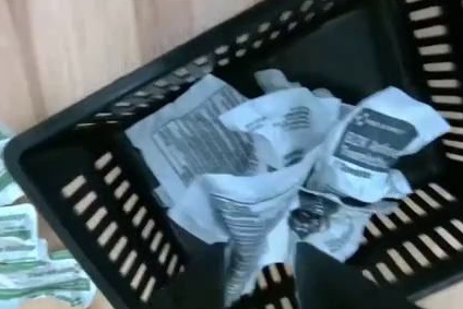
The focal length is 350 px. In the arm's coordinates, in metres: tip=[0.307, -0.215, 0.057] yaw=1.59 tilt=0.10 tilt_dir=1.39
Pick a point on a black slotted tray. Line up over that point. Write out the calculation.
Black slotted tray: at (146, 81)
Where the gripper would land: (252, 238)
Error right in the image: about -0.030 m
Error up in the image: about 0.052 m
Image right, in the arm's axes = (cos(yaw), sin(yaw)) = (cos(1.59), sin(1.59)) = (-0.019, 1.000)
Image up, in the arm's axes = (-sin(yaw), cos(yaw)) = (-1.000, -0.019)
Move = error right * image right + error up * image up = -0.030 * (-0.019, 1.000) + 0.052 * (-1.000, -0.019) = (-0.051, -0.031) m
Goal = tip + move = (0.307, -0.215) + (-0.051, -0.031) = (0.256, -0.246) m
Length of the move = sqrt((-0.051)^2 + (-0.031)^2) = 0.060 m
Lined up before moving (within 0.02 m)? 0.060 >= 0.02, so no
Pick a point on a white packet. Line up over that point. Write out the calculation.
White packet: at (249, 264)
Where the gripper would land: (252, 238)
Error right in the image: about -0.001 m
Error up in the image: about -0.010 m
Image right, in the arm's axes = (cos(yaw), sin(yaw)) = (cos(1.59), sin(1.59)) = (-0.019, 1.000)
Image up, in the arm's axes = (-sin(yaw), cos(yaw)) = (-1.000, -0.019)
Move = error right * image right + error up * image up = -0.001 * (-0.019, 1.000) + (-0.010) * (-1.000, -0.019) = (0.010, -0.001) m
Goal = tip + move = (0.307, -0.215) + (0.010, -0.001) = (0.317, -0.216) m
Length of the move = sqrt(0.010^2 + (-0.001)^2) = 0.010 m
Lined up before moving (within 0.02 m)? 0.010 < 0.02, so yes
